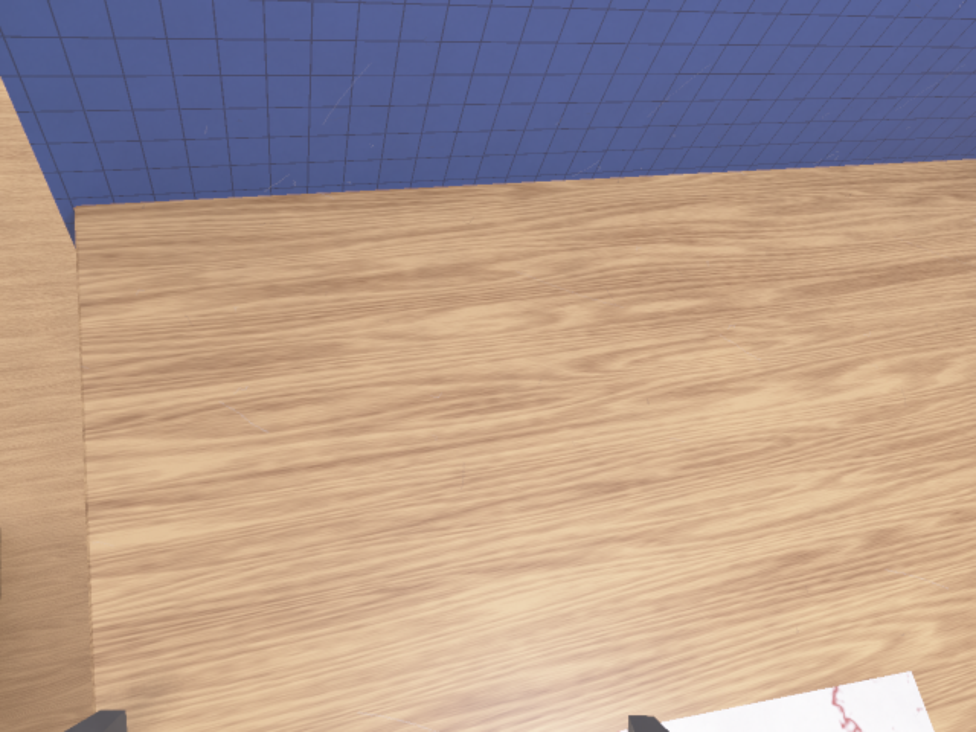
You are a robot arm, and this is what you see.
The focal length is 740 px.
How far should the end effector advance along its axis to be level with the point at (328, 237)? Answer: 42.6 centimeters
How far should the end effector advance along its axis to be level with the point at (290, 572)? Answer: 28.8 centimeters
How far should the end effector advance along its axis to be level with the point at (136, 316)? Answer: 35.7 centimeters
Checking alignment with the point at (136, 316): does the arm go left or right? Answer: left
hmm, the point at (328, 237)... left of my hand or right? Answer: left
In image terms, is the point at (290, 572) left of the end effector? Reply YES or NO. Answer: YES
